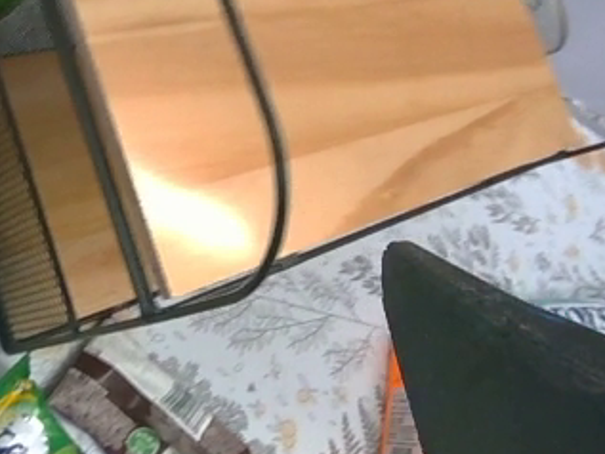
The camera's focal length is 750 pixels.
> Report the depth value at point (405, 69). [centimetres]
The depth is 36.3 cm.
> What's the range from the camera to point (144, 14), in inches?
It's roughly 10.7 in from the lens.
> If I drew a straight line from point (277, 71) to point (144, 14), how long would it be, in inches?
Best guess: 2.5 in.
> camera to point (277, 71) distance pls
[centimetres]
I'd say 30.9 cm.
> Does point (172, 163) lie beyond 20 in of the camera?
no
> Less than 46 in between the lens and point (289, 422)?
yes
